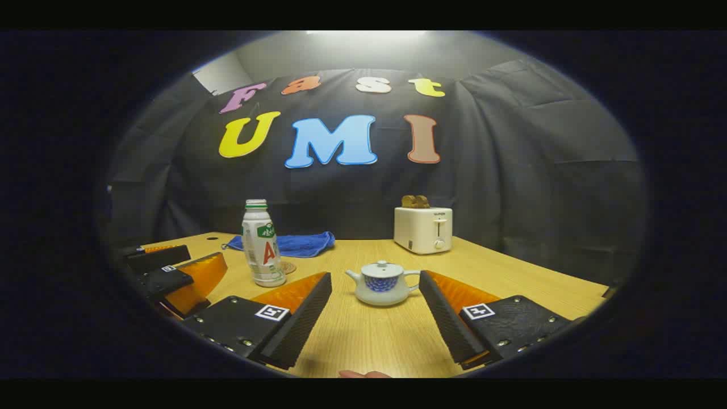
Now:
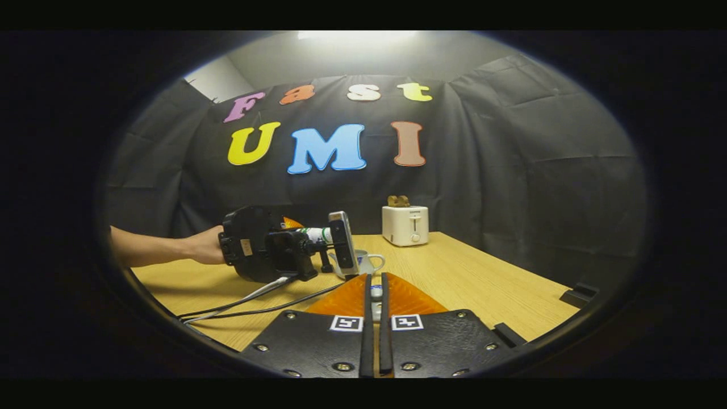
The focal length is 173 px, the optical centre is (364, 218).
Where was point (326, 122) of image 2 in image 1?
[332, 112]
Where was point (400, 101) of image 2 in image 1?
[412, 95]
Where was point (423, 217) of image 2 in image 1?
[448, 220]
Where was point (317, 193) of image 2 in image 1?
[318, 191]
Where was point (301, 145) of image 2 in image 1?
[303, 136]
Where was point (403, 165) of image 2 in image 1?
[417, 162]
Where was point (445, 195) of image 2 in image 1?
[460, 196]
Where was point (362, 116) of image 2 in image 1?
[372, 107]
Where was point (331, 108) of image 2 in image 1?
[337, 99]
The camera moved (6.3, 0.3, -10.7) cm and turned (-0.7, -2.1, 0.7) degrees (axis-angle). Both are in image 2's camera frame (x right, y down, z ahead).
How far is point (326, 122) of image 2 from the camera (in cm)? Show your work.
In image 1: (332, 112)
Lens distortion: too large to triangulate
Estimated depth ≈ 72.5 cm
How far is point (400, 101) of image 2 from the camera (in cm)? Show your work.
In image 1: (412, 95)
Lens distortion: too large to triangulate
Estimated depth ≈ 71.5 cm
